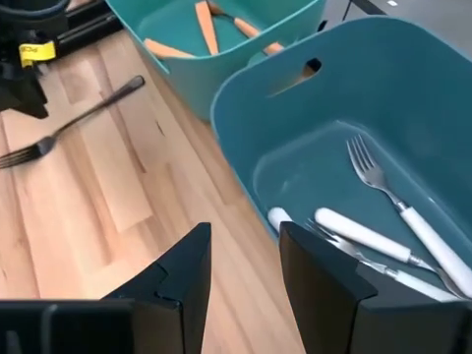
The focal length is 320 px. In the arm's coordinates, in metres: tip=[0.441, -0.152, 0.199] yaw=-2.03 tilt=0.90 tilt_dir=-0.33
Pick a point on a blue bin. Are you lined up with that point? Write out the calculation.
Blue bin: pixel (301, 108)
Spot straight below the gripper: (266, 314)
Error right in the image ≈ 0.048 m
Error up in the image ≈ 0.180 m
Image right, in the arm's axes = (cos(yaw), sin(yaw)) = (cos(-2.03), sin(-2.03)) = (-0.443, -0.896)
Image up, in the arm's axes = (-sin(yaw), cos(yaw)) = (0.896, -0.443)
Move = error right * image right + error up * image up = 0.048 * (-0.443, -0.896) + 0.180 * (0.896, -0.443) = (0.140, -0.123) m
Goal = tip + move = (0.441, -0.152) + (0.140, -0.123) = (0.581, -0.275) m
Length of the move = sqrt(0.140^2 + (-0.123)^2) = 0.186 m
Lined up (within 0.02 m)? 0.186 >= 0.02, so no
